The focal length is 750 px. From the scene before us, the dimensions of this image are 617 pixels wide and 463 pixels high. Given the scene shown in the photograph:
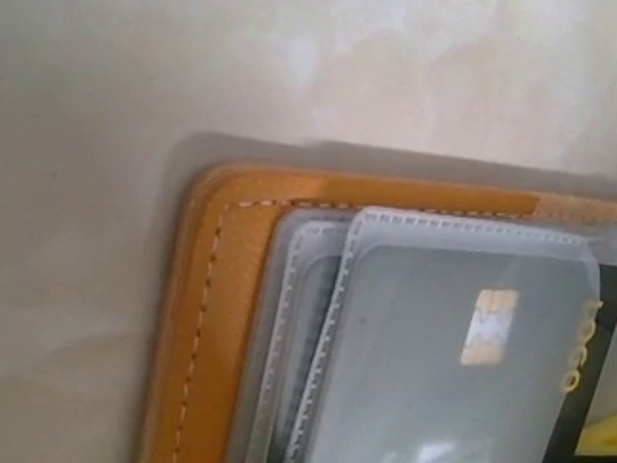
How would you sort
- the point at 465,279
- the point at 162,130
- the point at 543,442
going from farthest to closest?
the point at 543,442 → the point at 465,279 → the point at 162,130

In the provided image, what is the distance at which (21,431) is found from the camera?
0.08m

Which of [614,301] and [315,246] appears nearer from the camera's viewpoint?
[315,246]

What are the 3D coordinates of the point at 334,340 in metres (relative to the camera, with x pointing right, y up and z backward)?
(0.003, -0.013, -0.089)

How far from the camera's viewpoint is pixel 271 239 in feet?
0.27

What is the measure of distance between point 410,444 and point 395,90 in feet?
0.15

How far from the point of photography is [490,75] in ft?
0.34

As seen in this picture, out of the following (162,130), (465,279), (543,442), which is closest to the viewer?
(162,130)

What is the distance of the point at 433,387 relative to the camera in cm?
10.1

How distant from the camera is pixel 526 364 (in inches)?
4.33

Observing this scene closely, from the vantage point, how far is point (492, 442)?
11.2cm

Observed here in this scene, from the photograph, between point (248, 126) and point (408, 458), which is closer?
point (248, 126)

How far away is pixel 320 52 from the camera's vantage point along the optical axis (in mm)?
84

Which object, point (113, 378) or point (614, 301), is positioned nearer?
point (113, 378)

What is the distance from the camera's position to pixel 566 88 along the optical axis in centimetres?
11.3

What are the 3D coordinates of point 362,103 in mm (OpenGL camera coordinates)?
(6, 15, -90)

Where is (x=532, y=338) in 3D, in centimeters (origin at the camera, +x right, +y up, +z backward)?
(3.2, -1.5, -10.9)

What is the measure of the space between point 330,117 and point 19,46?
3.6cm

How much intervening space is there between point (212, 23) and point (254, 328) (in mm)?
33

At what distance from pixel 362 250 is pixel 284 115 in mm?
18

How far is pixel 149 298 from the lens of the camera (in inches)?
3.19

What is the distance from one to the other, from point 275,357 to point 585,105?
0.07 meters
